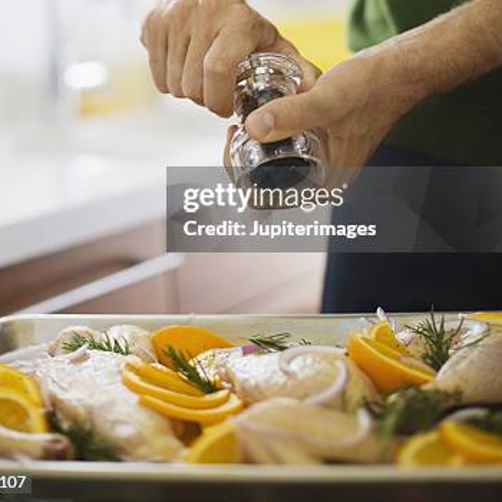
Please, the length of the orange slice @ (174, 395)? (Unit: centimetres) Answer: 7.0
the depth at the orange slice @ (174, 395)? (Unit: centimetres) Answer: 104.4
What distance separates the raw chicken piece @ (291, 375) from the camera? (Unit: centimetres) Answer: 104.3
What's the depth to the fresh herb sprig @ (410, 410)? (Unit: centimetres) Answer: 99.0
